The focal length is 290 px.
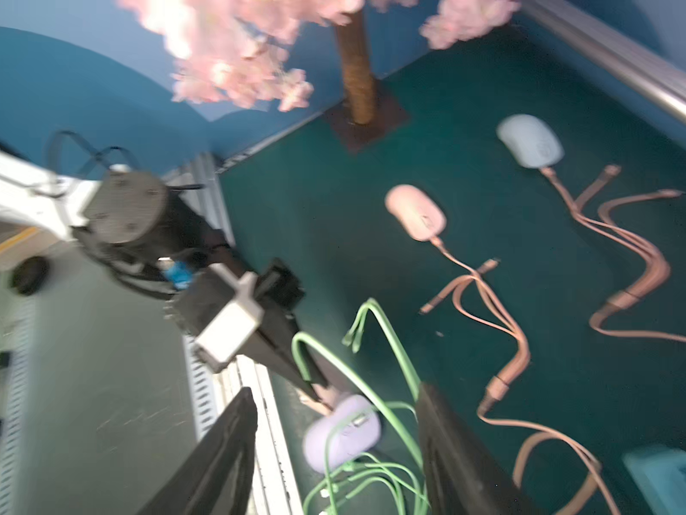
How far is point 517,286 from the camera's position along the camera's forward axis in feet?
1.441

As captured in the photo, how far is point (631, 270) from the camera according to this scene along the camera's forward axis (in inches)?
16.42

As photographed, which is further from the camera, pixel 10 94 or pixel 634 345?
pixel 10 94

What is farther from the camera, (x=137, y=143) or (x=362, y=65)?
(x=137, y=143)

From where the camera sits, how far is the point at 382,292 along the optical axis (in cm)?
47.7

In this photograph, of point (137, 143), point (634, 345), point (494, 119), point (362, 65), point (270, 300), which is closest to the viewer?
point (270, 300)

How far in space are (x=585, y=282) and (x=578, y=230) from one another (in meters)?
0.075

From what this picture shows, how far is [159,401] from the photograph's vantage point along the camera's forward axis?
48.7 centimetres

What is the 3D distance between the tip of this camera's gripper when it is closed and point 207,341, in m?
0.108

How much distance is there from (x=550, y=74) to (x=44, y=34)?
34.45 inches

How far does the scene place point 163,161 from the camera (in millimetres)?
651

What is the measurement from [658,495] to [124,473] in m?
0.688

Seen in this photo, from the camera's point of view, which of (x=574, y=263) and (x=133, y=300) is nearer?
(x=574, y=263)

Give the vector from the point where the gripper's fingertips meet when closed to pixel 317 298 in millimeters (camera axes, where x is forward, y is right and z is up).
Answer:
(399, -41, -18)

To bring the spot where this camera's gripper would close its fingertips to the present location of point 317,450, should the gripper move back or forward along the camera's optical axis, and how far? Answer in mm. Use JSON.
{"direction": "forward", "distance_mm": 293}

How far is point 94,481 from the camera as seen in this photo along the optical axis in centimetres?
46.4

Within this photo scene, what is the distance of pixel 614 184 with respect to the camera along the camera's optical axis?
462mm

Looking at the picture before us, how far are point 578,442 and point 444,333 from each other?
0.586 ft

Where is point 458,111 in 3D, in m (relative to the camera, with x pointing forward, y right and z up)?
(0.572, 0.229, 0.272)

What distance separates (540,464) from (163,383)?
0.563 metres

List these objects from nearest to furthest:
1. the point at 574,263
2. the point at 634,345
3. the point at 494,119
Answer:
the point at 634,345, the point at 574,263, the point at 494,119

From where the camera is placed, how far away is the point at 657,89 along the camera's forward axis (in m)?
0.427

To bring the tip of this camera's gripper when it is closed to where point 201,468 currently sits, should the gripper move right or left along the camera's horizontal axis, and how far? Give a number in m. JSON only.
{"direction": "left", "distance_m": 0.027}

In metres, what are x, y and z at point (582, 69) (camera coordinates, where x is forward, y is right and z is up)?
(0.538, 0.444, 0.327)

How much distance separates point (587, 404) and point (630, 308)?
0.134m

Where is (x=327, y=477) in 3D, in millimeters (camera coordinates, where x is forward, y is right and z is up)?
(393, -22, -266)

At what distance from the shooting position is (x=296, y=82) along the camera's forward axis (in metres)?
0.434
